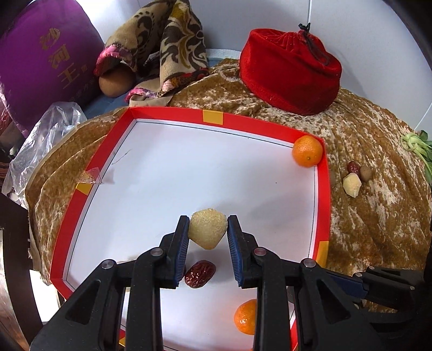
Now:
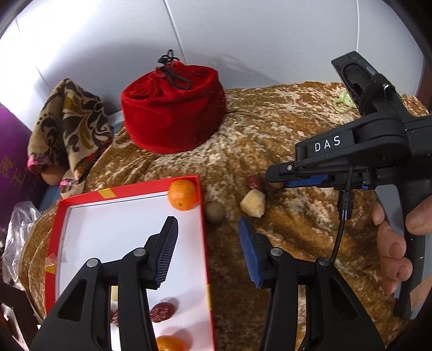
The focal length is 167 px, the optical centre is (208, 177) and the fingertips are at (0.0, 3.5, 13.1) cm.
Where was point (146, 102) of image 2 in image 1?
[291, 54]
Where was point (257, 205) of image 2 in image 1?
[356, 186]
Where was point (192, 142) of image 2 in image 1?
[309, 110]
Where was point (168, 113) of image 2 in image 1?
[307, 74]
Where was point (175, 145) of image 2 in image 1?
[296, 104]
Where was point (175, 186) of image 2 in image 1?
[311, 140]
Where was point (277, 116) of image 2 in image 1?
[370, 125]
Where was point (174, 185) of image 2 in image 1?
[309, 138]
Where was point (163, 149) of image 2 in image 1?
[283, 102]
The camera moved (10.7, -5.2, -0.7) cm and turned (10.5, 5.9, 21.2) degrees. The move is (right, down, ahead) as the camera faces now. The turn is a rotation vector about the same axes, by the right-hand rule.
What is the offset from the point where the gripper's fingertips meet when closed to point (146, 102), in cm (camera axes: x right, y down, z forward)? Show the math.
Match in image 1: (291, 54)
Lens distortion: too large to triangulate
Depth by eye ≈ 18.7 cm
Right of the camera ≈ -7.9 cm
Down from the camera ≈ -9.5 cm
Offset = (right, down, depth) − fingertips = (-7.9, -9.5, 18.7) − (0.0, 3.5, 13.1) = (-7.9, -13.0, 5.6) cm
Between the fingers? no
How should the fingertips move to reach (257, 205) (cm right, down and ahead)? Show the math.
Match in image 1: (356, 186)
Lens distortion: too large to triangulate
Depth by eye ≈ 16.3 cm
Right of the camera ≈ 5.1 cm
Down from the camera ≈ 2.9 cm
Offset = (right, down, depth) − fingertips = (5.1, 2.9, 16.3) − (0.0, 3.5, 13.1) = (5.1, -0.6, 3.2) cm
Between the fingers? no
